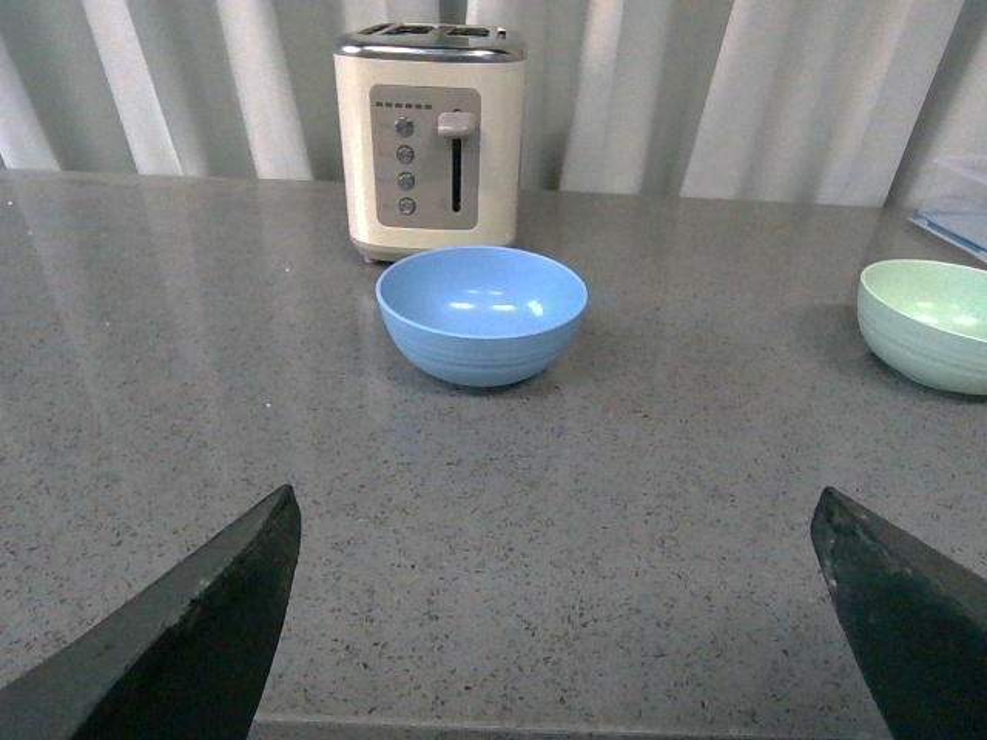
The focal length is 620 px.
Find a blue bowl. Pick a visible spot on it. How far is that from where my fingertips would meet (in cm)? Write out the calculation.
Where the fingertips would meet: pixel (546, 508), depth ≈ 10.2 cm
Blue bowl: pixel (481, 316), depth ≈ 44.9 cm
Forward = object depth - fingertip depth = 44.9 - 10.2 = 34.7 cm
Right of the fingertips ≈ -1.7 cm
Down from the fingertips ≈ -6.7 cm
Distance = √(forward² + right² + down²) = √(34.7² + (-1.7)² + (-6.7)²) = 35.4 cm
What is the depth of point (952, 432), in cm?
36.9
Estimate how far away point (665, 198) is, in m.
0.80
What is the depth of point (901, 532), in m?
0.09
